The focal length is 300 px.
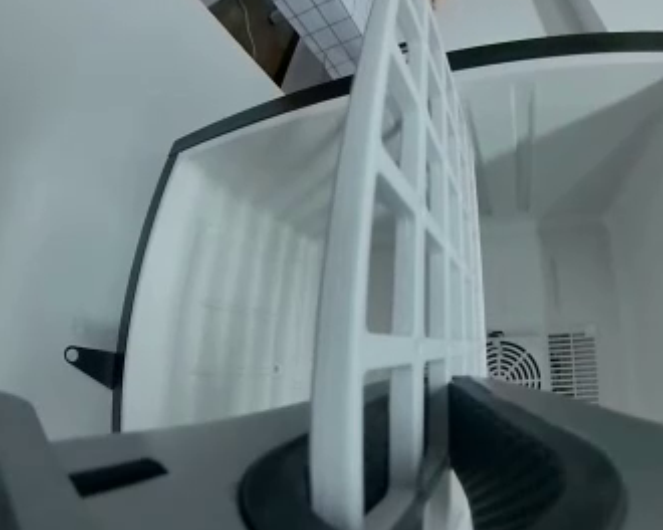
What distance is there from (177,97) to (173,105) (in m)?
0.014

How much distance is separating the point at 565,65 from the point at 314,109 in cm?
14.6

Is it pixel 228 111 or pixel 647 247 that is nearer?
pixel 647 247

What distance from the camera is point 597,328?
19.6 cm

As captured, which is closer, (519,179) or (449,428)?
(449,428)

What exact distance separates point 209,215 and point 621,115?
1.074ft

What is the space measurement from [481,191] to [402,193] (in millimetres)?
181

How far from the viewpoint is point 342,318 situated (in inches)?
2.42

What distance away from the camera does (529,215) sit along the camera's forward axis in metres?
0.240

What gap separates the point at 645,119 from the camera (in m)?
0.108

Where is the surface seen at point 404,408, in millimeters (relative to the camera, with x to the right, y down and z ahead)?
(18, 40, 78)

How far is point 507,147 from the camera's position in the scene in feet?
0.556

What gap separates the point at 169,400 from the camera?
25.9 cm

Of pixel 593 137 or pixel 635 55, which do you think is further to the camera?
pixel 593 137

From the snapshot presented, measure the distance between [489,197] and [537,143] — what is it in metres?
0.075

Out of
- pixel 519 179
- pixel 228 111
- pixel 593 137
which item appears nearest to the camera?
pixel 593 137

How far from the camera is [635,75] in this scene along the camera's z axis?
8.9cm

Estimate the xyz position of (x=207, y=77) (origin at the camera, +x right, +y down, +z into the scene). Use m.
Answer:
(-0.193, -0.259, 0.403)

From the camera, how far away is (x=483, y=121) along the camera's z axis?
15.2cm

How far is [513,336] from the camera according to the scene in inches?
9.44

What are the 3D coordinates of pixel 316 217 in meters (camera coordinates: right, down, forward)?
(-0.015, -0.045, 0.296)

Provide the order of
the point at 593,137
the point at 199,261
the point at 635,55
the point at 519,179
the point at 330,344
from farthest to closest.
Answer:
the point at 199,261 → the point at 519,179 → the point at 593,137 → the point at 635,55 → the point at 330,344

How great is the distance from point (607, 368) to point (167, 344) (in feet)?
1.242
